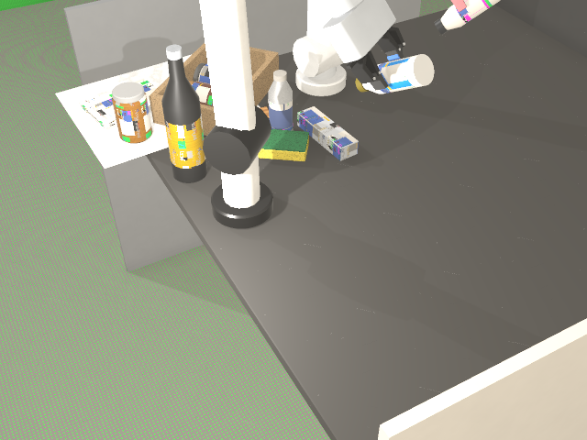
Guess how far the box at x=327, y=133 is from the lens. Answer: 1.58 m
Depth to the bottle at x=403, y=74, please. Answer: 1.07 m
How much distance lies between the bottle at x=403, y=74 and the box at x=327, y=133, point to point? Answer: 0.51 m
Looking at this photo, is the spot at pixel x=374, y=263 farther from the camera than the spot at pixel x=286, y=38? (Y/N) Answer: N
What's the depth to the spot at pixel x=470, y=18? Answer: 1.34 m
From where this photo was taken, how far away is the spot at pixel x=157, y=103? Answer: 1.63 m
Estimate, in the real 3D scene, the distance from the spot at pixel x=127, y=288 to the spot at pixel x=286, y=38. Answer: 1.05 m
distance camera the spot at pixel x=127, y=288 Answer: 2.52 m
